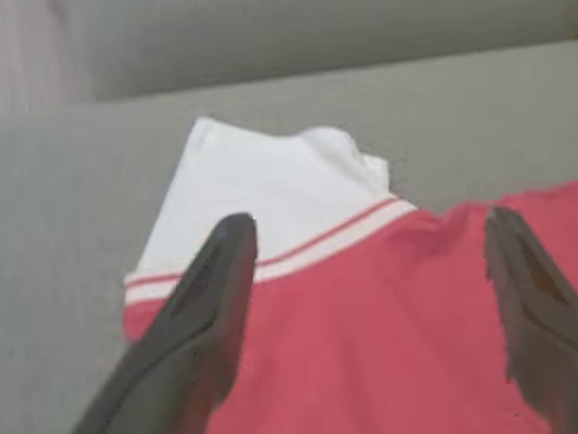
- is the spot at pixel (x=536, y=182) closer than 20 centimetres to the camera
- no
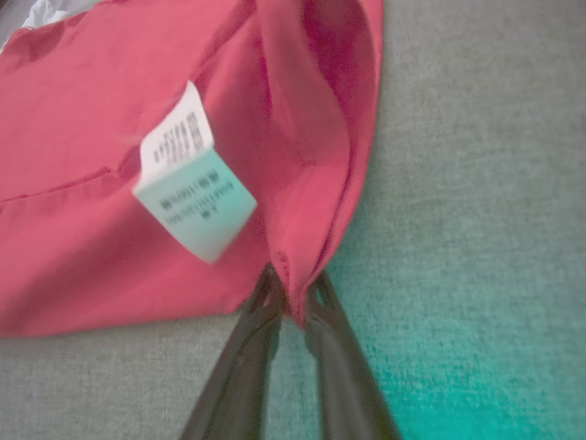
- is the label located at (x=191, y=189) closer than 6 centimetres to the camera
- no
